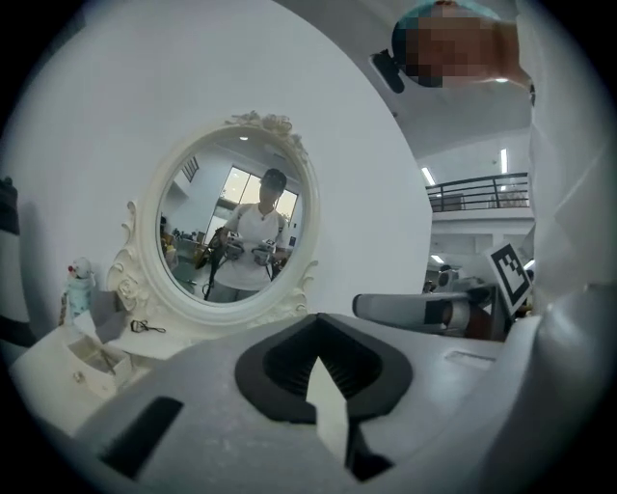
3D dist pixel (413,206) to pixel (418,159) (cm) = 422
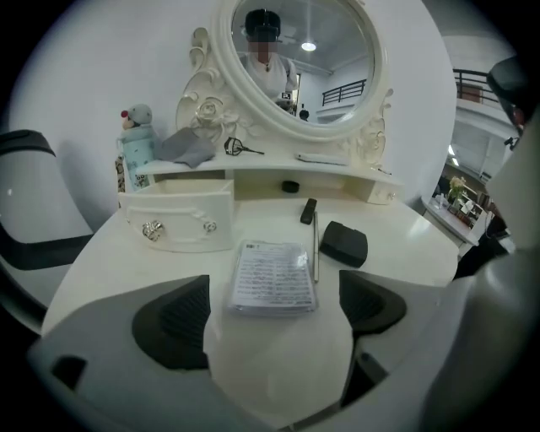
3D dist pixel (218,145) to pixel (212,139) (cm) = 2
